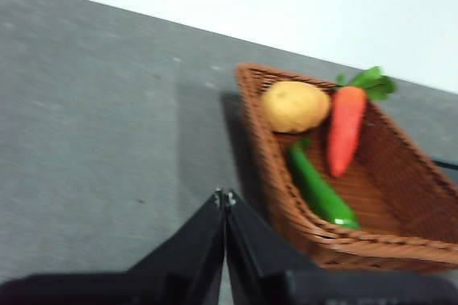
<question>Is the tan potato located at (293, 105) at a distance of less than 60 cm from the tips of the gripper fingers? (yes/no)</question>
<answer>Yes</answer>
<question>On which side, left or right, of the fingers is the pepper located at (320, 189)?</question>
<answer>right</answer>
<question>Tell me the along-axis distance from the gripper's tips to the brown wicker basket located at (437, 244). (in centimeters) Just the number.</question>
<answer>10.2</answer>
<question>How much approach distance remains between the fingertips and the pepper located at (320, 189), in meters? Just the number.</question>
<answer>0.166</answer>
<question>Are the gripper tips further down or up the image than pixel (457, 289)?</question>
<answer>Up</answer>
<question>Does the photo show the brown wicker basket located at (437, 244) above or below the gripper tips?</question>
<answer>Below</answer>
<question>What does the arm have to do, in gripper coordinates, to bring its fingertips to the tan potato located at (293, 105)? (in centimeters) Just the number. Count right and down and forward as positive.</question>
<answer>(7.9, 5.1, 28.8)</answer>
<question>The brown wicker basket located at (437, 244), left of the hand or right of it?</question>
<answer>right</answer>
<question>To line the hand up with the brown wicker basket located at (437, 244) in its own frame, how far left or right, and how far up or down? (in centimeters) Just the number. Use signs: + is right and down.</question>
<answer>(15.1, 9.8)</answer>
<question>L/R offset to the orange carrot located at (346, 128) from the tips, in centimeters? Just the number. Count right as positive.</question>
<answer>14.1</answer>
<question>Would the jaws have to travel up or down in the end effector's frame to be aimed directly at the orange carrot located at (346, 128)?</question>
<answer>down</answer>
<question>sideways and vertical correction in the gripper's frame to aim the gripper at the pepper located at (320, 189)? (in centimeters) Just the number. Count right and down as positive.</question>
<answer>(8.3, 9.0)</answer>
